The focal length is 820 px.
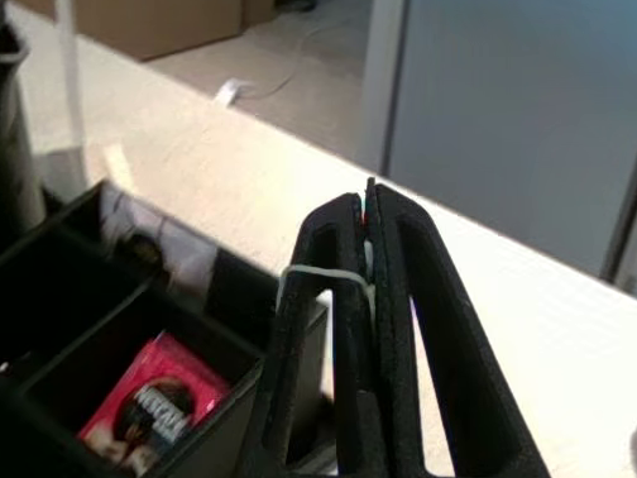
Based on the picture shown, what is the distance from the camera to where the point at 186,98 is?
76.5cm

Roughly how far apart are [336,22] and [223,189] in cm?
274.5

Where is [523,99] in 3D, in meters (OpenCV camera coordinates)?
(0.410, -0.280, 1.642)

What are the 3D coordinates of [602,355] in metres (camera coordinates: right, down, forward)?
(0.171, 0.071, 0.494)

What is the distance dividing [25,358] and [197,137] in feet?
0.998

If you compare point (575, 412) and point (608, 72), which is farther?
point (608, 72)

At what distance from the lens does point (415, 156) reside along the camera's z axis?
189.8cm

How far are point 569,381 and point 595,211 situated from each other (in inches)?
47.61

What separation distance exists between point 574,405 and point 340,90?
235.5 centimetres

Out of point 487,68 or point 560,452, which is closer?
point 560,452

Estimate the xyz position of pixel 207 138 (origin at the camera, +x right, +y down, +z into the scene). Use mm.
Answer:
(-96, -86, 698)

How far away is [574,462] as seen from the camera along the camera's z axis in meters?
0.426

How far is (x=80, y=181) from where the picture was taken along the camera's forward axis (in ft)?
2.017

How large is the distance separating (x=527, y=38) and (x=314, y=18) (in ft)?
5.901

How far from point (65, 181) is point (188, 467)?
348mm

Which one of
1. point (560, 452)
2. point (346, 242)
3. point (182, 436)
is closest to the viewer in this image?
point (346, 242)

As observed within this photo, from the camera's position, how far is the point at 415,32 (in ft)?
5.875

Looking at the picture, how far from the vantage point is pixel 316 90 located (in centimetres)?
273.7

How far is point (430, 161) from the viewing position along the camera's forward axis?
6.110 feet

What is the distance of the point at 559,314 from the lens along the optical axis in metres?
0.524

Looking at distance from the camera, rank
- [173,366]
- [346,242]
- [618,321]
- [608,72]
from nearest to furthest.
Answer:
1. [346,242]
2. [173,366]
3. [618,321]
4. [608,72]

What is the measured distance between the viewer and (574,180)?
1.618 meters

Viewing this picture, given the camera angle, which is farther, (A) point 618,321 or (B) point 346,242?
(A) point 618,321
